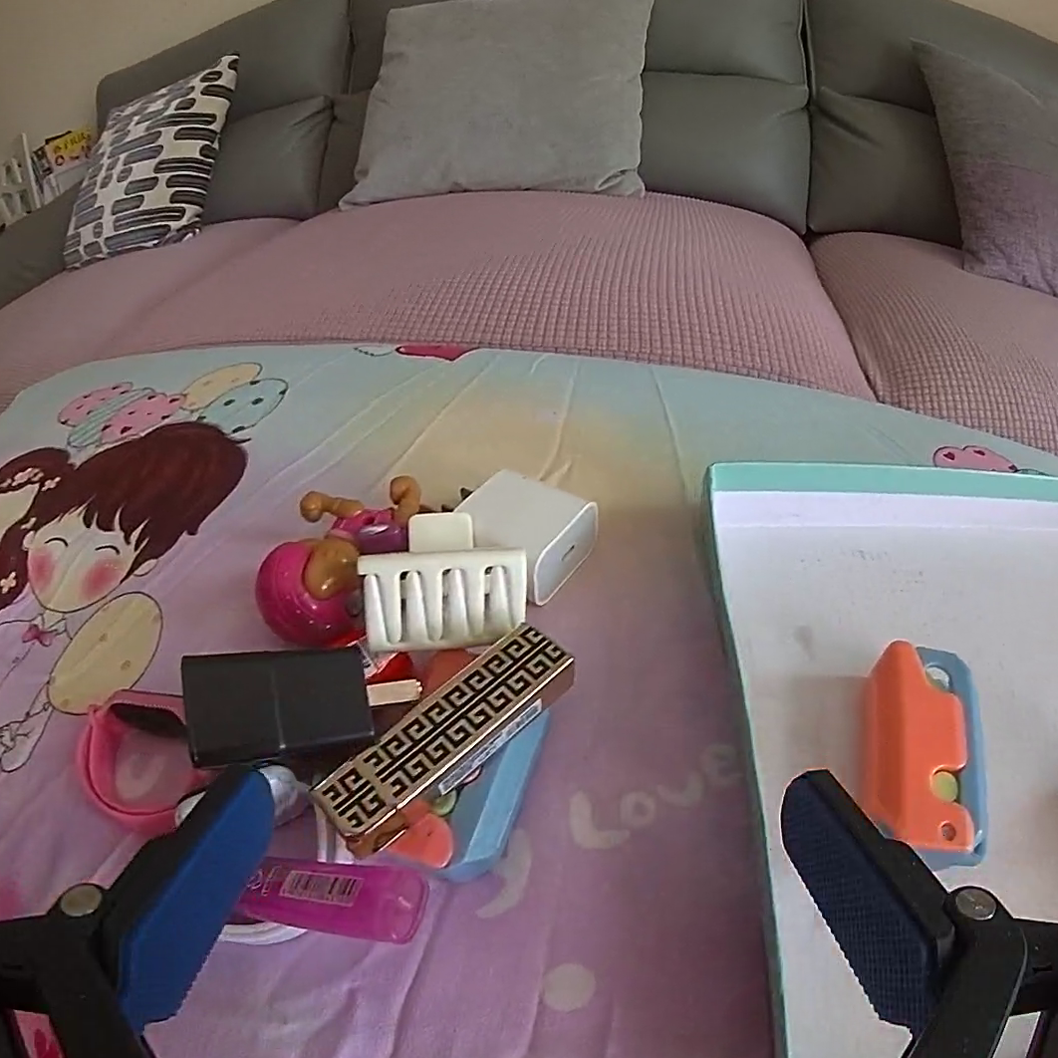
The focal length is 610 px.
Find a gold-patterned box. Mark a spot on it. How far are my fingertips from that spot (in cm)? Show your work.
Where the fingertips would meet: at (527, 761), depth ≈ 12.9 cm
Gold-patterned box: at (463, 722), depth ≈ 15.9 cm
Forward = object depth - fingertip depth = 15.9 - 12.9 = 3.0 cm
Right of the fingertips ≈ -1.6 cm
Down from the fingertips ≈ -0.2 cm
Distance = √(forward² + right² + down²) = √(3.0² + (-1.6)² + (-0.2)²) = 3.4 cm
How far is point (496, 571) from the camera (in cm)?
18.1
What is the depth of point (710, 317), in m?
0.40
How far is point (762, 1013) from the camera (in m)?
0.12
